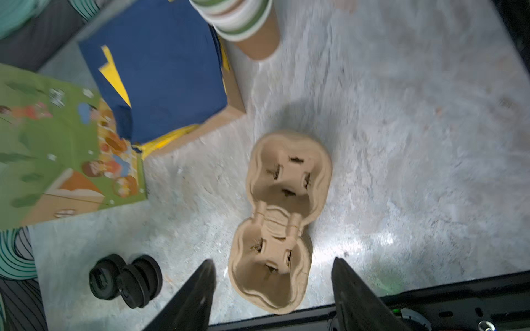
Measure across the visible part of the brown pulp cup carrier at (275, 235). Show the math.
Actual span ≈ 21.3 cm
Opposite edges: (260, 307), (298, 133)
Span in the image = √((298 − 260)² + (307 − 133)²) = 178 px
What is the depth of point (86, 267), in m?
0.469
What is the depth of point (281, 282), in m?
0.262
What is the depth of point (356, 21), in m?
0.280
